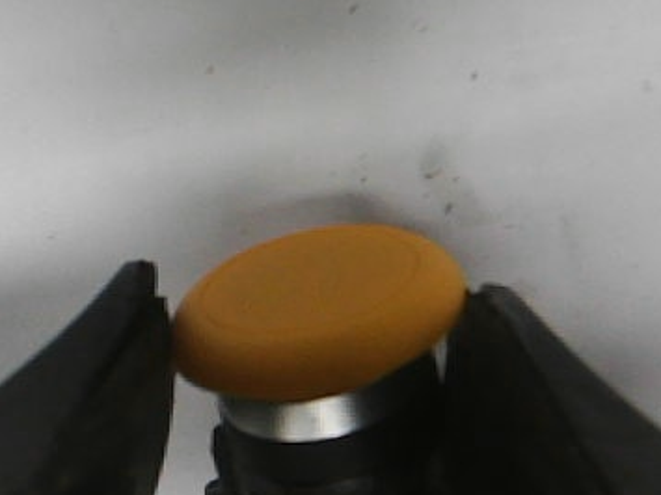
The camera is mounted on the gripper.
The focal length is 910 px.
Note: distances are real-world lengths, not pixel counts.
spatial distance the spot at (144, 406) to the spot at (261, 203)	0.056 meters
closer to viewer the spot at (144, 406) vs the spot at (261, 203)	The spot at (144, 406)
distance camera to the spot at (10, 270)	0.152 meters
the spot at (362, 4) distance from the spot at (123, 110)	0.043 meters
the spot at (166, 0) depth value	0.144 meters
